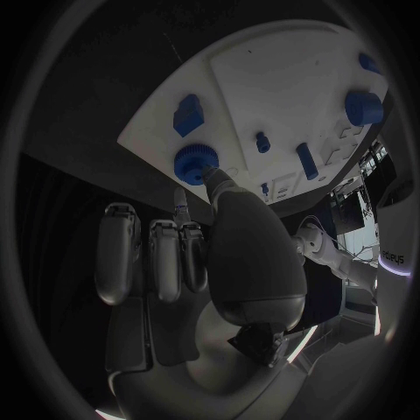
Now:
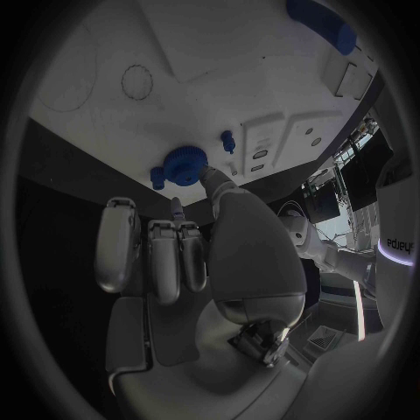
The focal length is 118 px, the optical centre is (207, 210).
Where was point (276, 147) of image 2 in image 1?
[293, 185]
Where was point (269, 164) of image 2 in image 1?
[290, 192]
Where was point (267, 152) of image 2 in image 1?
[287, 189]
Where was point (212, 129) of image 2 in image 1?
[257, 183]
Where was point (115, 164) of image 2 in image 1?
[202, 197]
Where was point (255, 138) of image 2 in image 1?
[279, 185]
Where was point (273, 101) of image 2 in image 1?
[289, 169]
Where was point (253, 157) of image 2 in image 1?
[278, 192]
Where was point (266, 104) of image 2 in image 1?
[286, 171]
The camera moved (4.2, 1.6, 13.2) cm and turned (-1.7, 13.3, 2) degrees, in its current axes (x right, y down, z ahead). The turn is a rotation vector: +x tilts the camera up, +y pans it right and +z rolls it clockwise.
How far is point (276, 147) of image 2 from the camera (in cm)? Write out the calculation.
Same point in image 1: (293, 185)
Lens distortion: too large to triangulate
Estimated depth ≈ 16.1 cm
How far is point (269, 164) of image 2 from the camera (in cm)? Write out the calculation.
Same point in image 1: (290, 192)
Lens distortion: too large to triangulate
Estimated depth ≈ 20.9 cm
